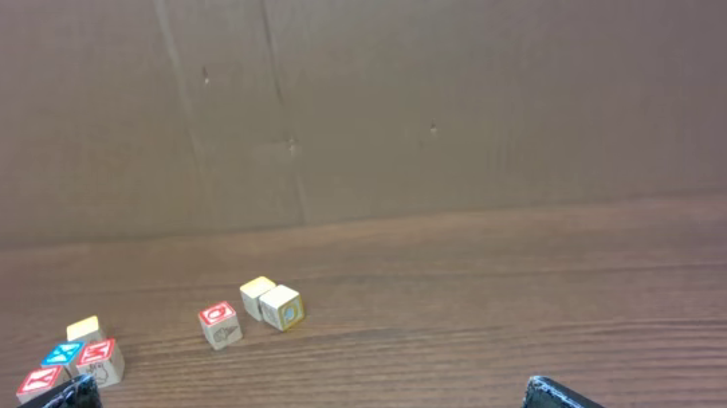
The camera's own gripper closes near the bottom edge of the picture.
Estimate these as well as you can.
### Find the left/right offset of the yellow-marked block at [85, 330] relative to the tips of the gripper. Measure in centimetres. A rough figure will do.
23 cm left or so.

### How far past the fingertips, in the pointing direction, is the yellow-marked block at [85, 330] (centimetres)? A rough figure will do.
29 cm ahead.

